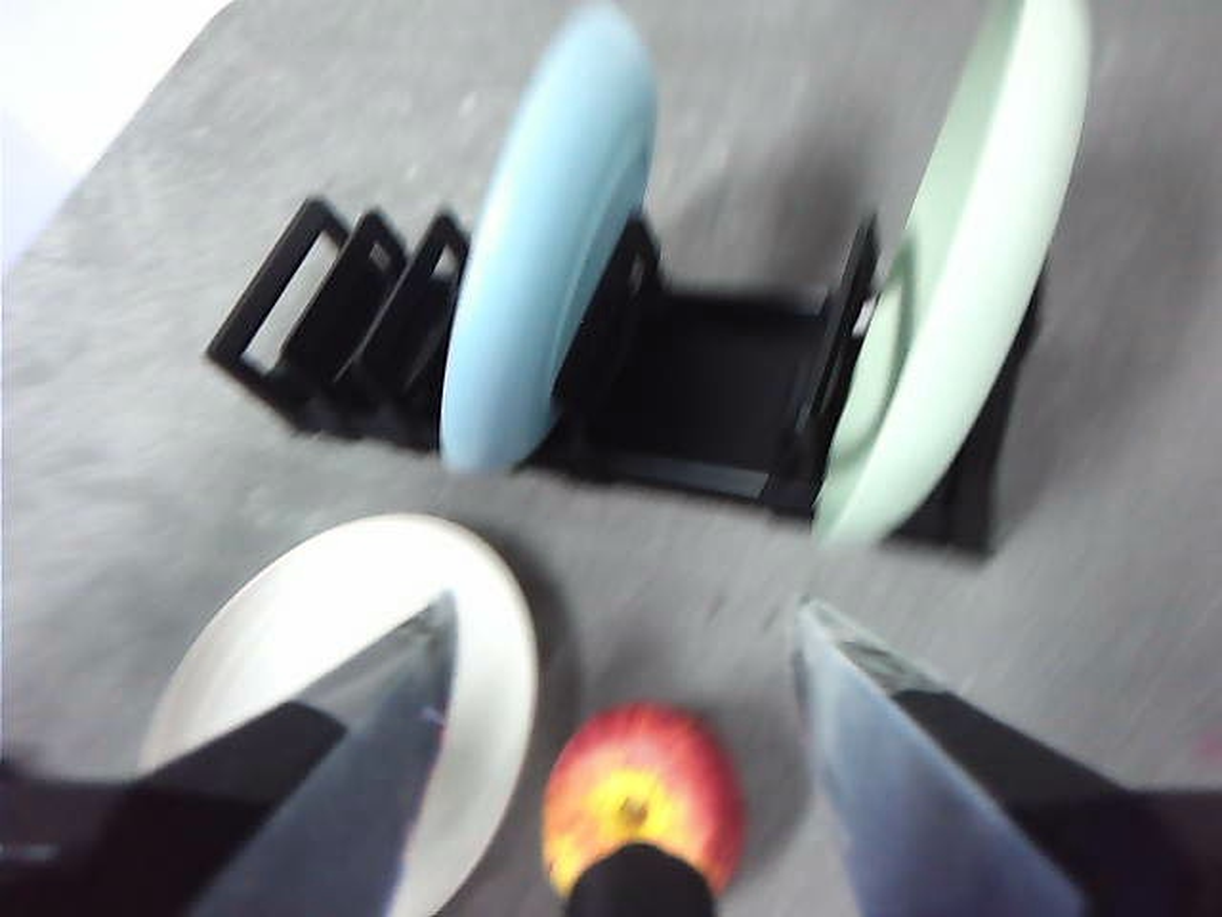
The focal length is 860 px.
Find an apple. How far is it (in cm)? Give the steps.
Position in the image: (642, 774)
Edges: (545, 801), (742, 796)
Size in pixels = √((742 − 545)² + (801 − 796)²) = 197 px
Actual size ≈ 6.8 cm
Distance = focal length × actual size / size in pixels = 860 × 6.8 / 197 = 29.7 cm
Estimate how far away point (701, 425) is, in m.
0.426
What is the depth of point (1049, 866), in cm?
6.9
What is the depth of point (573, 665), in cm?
39.0
